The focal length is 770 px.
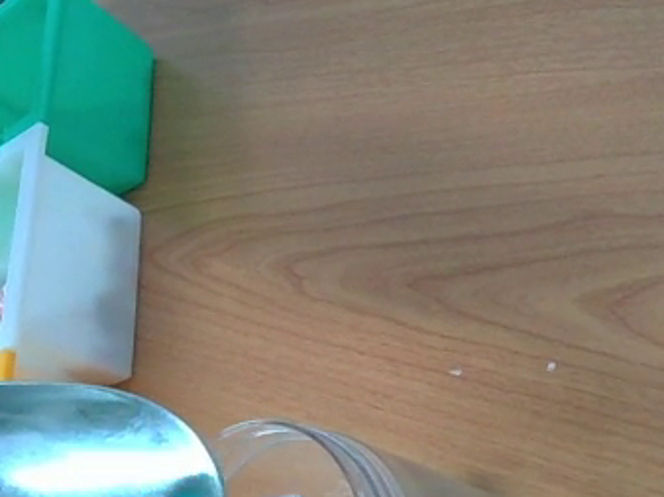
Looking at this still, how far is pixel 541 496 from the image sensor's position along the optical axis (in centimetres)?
24.6

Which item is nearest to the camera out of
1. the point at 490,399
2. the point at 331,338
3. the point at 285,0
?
the point at 490,399

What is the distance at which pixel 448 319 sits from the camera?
294 millimetres

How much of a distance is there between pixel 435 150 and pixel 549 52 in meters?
0.06

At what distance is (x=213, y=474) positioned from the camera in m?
0.16

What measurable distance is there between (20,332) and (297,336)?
119 millimetres

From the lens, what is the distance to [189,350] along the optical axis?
0.37 meters

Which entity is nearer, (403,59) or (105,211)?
(403,59)

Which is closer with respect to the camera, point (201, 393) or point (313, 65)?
point (201, 393)

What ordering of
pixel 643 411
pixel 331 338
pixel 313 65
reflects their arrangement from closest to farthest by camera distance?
pixel 643 411 → pixel 331 338 → pixel 313 65

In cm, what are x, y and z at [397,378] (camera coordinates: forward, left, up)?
(29.5, -2.5, -5.0)

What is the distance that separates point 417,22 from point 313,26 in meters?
0.07

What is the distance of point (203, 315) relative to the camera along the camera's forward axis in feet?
1.23

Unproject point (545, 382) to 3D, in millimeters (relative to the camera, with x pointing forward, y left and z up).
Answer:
(262, -73, -46)

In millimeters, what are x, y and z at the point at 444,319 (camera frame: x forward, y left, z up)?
(294, -43, -27)

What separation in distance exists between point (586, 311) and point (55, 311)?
0.23m

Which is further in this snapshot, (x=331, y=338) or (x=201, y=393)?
(x=201, y=393)

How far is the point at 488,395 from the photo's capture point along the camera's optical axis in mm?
271

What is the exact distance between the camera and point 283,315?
0.34 metres

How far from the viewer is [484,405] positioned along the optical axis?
0.887 ft

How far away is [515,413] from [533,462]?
1.8cm

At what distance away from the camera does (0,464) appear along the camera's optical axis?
16.9 centimetres
